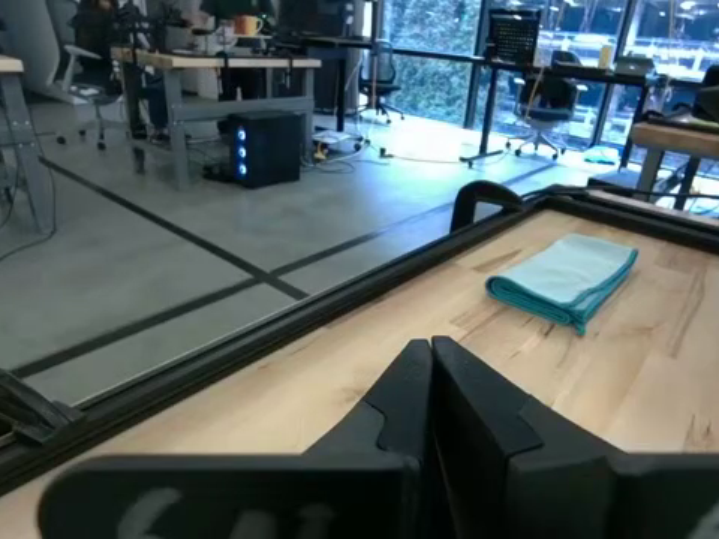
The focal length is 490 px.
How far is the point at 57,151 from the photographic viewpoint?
3.987 m

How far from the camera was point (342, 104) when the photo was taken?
15.534 ft

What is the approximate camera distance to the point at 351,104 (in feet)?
16.681

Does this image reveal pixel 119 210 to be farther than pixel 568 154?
No

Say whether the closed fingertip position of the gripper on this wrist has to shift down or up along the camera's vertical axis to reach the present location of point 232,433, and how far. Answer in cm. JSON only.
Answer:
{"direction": "down", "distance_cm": 8.1}

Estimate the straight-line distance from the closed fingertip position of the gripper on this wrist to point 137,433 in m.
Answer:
0.254

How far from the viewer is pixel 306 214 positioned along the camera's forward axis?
3.043m

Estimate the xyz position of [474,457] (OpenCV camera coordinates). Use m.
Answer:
(0.017, 0.029, 0.072)

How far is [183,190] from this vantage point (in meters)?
3.329

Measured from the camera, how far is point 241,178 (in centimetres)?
343.3

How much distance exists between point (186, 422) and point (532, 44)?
151.69 inches

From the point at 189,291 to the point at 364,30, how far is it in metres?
3.470

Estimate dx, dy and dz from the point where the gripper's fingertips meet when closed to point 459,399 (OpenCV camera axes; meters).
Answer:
(0.001, 0.001, -0.030)

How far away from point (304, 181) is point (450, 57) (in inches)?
72.41

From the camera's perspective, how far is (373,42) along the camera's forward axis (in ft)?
14.681

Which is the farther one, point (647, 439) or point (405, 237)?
point (405, 237)

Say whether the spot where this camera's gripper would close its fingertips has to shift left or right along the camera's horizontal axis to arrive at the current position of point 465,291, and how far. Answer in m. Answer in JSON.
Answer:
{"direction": "right", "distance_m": 0.093}

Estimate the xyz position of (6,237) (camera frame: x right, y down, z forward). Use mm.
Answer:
(-1772, -162, 2506)

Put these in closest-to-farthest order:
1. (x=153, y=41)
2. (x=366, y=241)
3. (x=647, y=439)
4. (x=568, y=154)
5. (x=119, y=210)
(x=647, y=439) → (x=366, y=241) → (x=119, y=210) → (x=153, y=41) → (x=568, y=154)

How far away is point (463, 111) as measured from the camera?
4.913m

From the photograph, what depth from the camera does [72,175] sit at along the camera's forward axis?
348.1 centimetres

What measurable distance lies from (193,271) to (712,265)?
6.780 feet

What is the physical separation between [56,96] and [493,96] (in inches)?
157.09

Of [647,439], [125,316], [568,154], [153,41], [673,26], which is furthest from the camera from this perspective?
[568,154]

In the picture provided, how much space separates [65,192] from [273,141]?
1357 mm

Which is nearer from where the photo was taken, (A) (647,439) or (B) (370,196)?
(A) (647,439)

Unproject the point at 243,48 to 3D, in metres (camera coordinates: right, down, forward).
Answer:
(-0.823, -1.574, 3.497)
